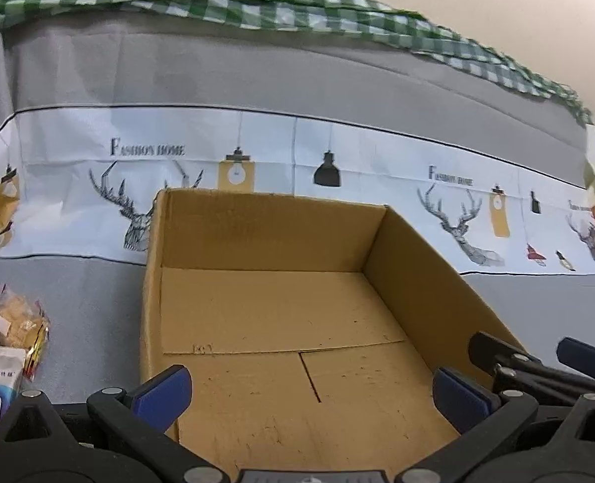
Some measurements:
How far back from the lens is point [541, 131] in inches? Return JSON.
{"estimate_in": 34.1}
For point [525, 258] and point [72, 106], which is farther from the camera? Return JSON.
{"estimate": "point [525, 258]"}
Determine whether point [354, 58] or point [67, 224] is closer to the camera. Return JSON.
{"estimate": "point [67, 224]"}
Tell me how far into the scene point [0, 223] sits, measured from the camera. Use inches. Return JSON.
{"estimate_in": 17.8}
please estimate depth for point [207, 68]
Use inches. Return JSON.
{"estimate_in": 22.0}
